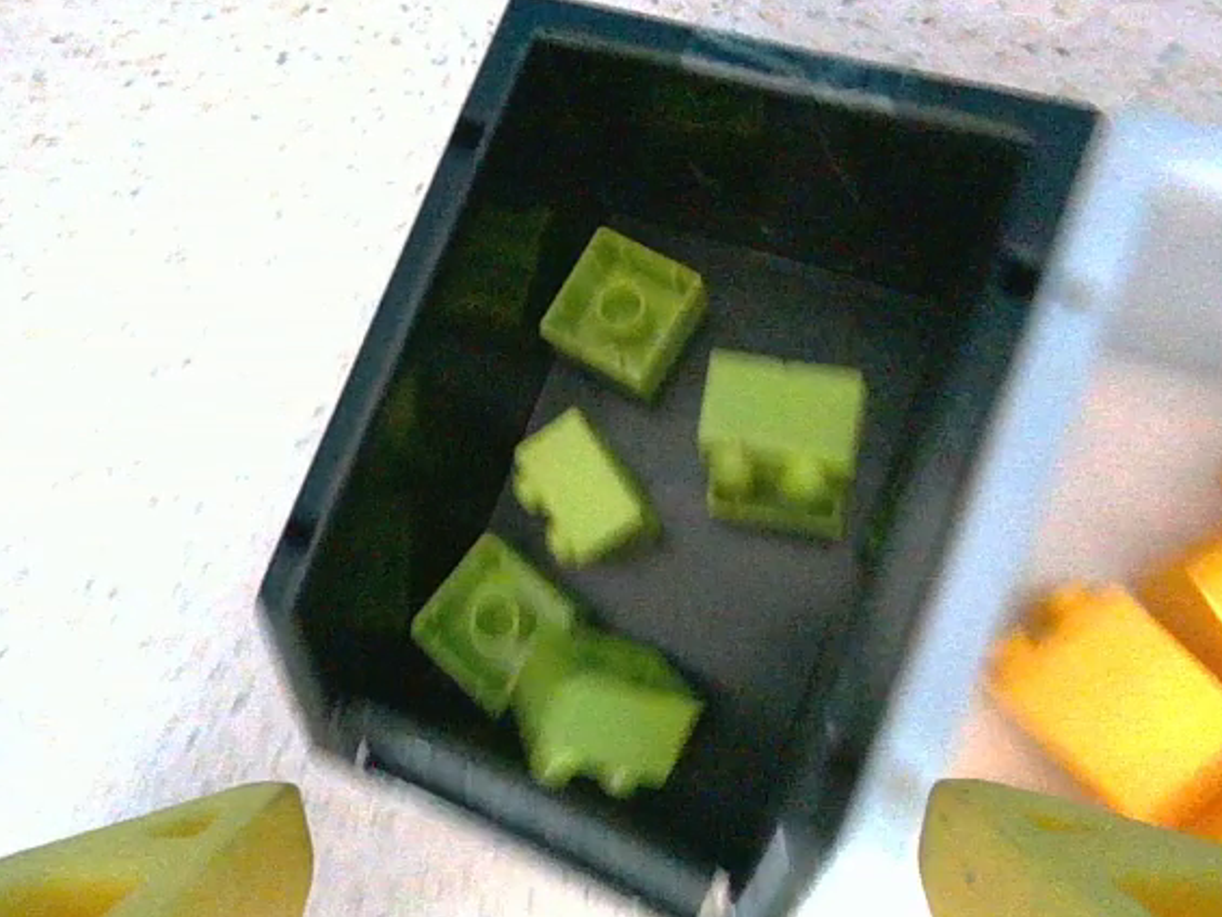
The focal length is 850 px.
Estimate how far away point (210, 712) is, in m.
0.258
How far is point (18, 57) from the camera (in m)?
0.318
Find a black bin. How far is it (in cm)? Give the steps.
Position in the image: (864, 210)
Edge pixels: (504, 827), (799, 53)
Size in the image = √((799 − 504)² + (827 − 53)²) = 828 px
Real size ≈ 17.3 cm
Distance from the camera = focal length × real size / size in the image = 850 × 17.3 / 828 = 17.8 cm
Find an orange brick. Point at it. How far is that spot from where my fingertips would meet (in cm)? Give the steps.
Where the fingertips would meet: at (612, 824), depth ≈ 9.3 cm
Orange brick: at (1138, 719), depth ≈ 17.2 cm
Forward = object depth − fingertip depth = 17.2 − 9.3 = 7.9 cm
Right of the fingertips ≈ 10.9 cm
Down from the fingertips ≈ 0.8 cm
Straight-line distance = √(forward² + right² + down²) = √(7.9² + 10.9² + 0.8²) = 13.5 cm
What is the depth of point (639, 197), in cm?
22.3
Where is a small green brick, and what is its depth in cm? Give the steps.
Position in the image: (628, 308)
Edge pixels: (570, 277), (683, 345)
Size in the image = √((683 − 570)² + (345 − 277)²) = 132 px
Real size ≈ 3.5 cm
Distance from the camera = focal length × real size / size in the image = 850 × 3.5 / 132 = 22.5 cm
